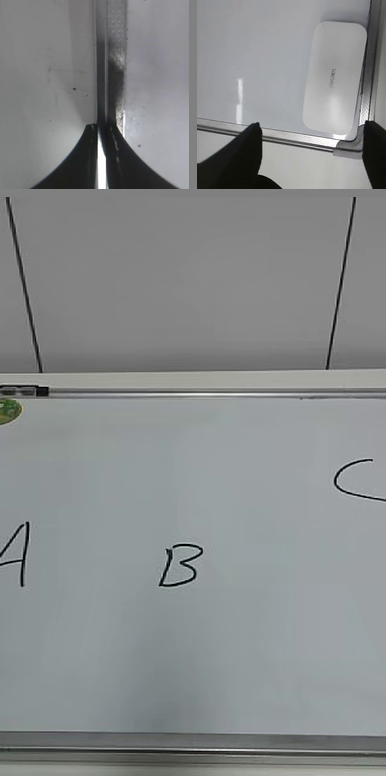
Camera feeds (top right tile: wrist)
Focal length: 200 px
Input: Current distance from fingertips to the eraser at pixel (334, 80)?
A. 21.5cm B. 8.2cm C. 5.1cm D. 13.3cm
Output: D
